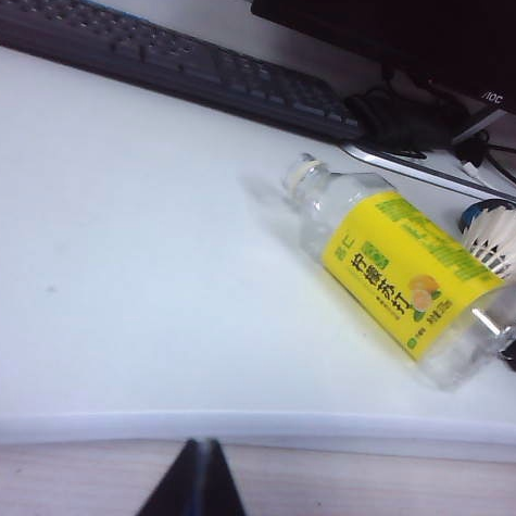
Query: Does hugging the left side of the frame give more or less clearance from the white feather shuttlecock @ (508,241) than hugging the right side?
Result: More.
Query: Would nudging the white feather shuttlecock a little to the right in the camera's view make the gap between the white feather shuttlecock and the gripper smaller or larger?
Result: Larger.
